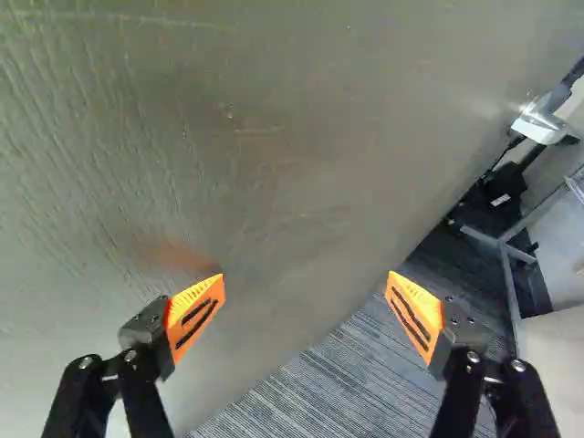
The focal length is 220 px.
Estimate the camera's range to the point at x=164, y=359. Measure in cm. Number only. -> 11.5
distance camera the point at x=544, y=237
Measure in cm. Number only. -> 156.8
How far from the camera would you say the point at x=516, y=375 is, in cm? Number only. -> 9.2
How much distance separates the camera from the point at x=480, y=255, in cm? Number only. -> 157.3
